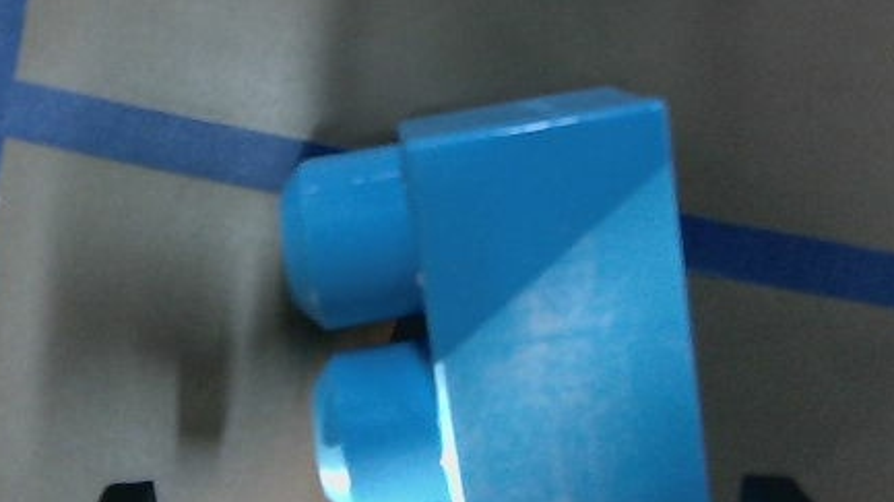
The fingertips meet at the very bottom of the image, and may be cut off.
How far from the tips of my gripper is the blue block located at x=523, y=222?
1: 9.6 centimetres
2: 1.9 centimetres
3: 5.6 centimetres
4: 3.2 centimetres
3
